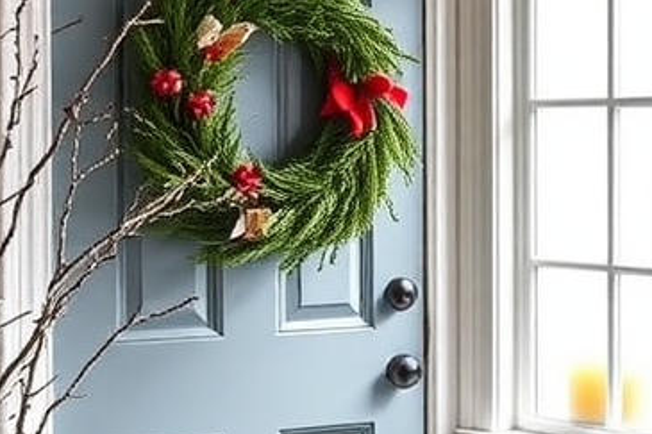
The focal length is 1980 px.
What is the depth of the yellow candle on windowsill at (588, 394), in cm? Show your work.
Endpoints: (588, 364), (588, 425)
Physical span: about 12.0 cm
Span in pixels = 425 - 364 = 61 px
Distance from the camera = focal length * physical span / span in pixels = 1980 * 12.0 / 61 = 389.5 cm
